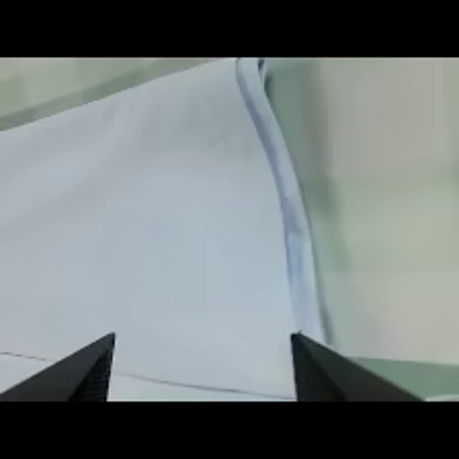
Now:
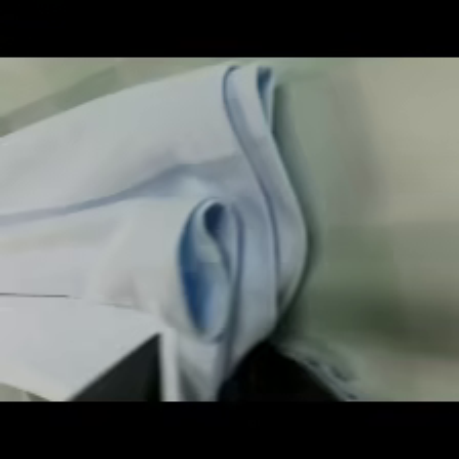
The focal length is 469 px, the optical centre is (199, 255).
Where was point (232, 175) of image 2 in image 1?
[244, 147]
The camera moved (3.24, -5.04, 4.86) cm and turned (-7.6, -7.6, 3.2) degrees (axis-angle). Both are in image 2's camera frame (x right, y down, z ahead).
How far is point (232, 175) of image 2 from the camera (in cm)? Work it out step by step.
Same point in image 1: (244, 147)
Lens distortion: small
Corrected for the turn = (244, 147) rotated by (7.6, 7.6, -3.2) degrees = (303, 71)
Shift in y = 71 - 175 = -104 px
Pixels from centre = 71 - 255 = -184 px
Depth = (focal length * move down - pixels from centre * move ahead) / shift = (469 * (-5.04) - (-184) * 4.86) / (-104) = (-2363.76 - (-894.24)) / (-104) = -1469.52 / (-104) = 14.1 cm
